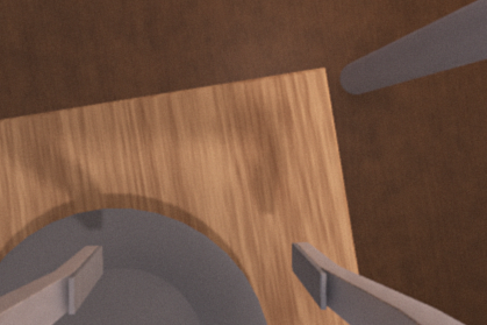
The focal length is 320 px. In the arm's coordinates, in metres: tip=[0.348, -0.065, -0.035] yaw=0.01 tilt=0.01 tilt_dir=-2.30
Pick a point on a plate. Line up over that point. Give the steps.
Plate: at (136, 312)
Where the gripper would land: (197, 238)
Offset right in the image ~ -0.038 m
Offset up in the image ~ -0.049 m
Image right, in the arm's axes = (cos(yaw), sin(yaw)) = (cos(0.01), sin(0.01)) = (1.000, 0.010)
Image up, in the arm's axes = (-sin(yaw), cos(yaw)) = (-0.010, 1.000)
Move = offset right * image right + offset up * image up = -0.038 * (1.000, 0.010) + (-0.049) * (-0.010, 1.000) = (-0.038, -0.049) m
New position = tip + move = (0.348, -0.065) + (-0.038, -0.049) = (0.310, -0.114) m
Length of the move = sqrt((-0.038)**2 + (-0.049)**2) = 0.062 m
Already lined up (within 0.02 m)? 0.062 >= 0.02, so no
